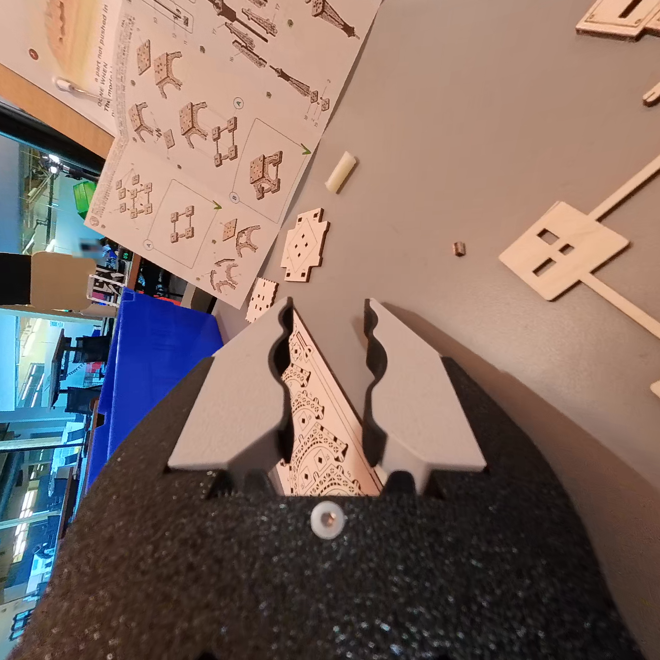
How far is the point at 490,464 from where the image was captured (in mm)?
63

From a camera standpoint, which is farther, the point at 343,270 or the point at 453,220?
the point at 343,270

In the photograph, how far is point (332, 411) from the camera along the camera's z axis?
0.554 ft

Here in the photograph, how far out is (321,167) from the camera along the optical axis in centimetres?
22.3

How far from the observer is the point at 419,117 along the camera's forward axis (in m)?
0.153

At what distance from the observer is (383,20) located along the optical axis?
0.188 metres

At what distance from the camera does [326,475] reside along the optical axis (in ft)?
0.539

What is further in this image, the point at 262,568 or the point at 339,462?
the point at 339,462

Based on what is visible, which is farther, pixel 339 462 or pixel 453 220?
pixel 339 462

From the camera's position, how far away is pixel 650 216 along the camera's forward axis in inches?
3.19

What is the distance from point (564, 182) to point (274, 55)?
0.221 metres

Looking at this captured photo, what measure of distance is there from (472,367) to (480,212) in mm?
67

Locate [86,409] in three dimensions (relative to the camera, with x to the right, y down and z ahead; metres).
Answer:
(-2.729, 0.897, 3.107)

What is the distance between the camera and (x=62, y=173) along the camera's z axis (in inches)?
42.14

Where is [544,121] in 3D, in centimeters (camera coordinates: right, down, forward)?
(8.2, -8.0, 10.6)

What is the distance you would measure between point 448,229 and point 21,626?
6.815 m

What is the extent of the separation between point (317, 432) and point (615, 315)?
150 mm
